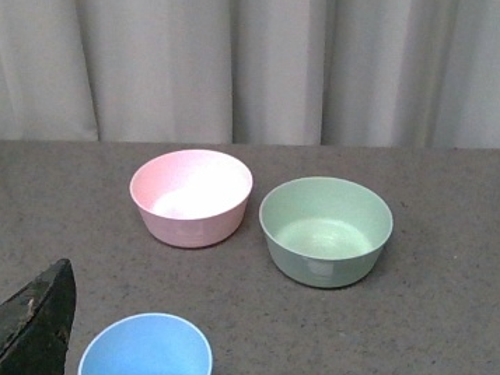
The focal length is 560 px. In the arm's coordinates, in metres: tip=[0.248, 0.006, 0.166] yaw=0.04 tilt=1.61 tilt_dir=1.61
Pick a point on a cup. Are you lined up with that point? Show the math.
Cup: pixel (143, 372)
Spot straight below the gripper: below the image
Offset right in the image ≈ -0.083 m
Offset up in the image ≈ 0.179 m
Image right, in the arm's axes = (cos(yaw), sin(yaw)) = (cos(0.04), sin(0.04)) = (0.999, 0.040)
Image up, in the arm's axes = (-sin(yaw), cos(yaw)) = (-0.040, 0.999)
Move = offset right × image right + offset up × image up = -0.083 × (0.999, 0.040) + 0.179 × (-0.040, 0.999) = (-0.090, 0.176) m
Goal = tip + move = (0.248, 0.006) + (-0.090, 0.176) = (0.158, 0.182) m
Length of the move = √((-0.090)² + 0.176²) = 0.198 m
Lined up (within 0.02 m)? 0.198 ≥ 0.02, so no
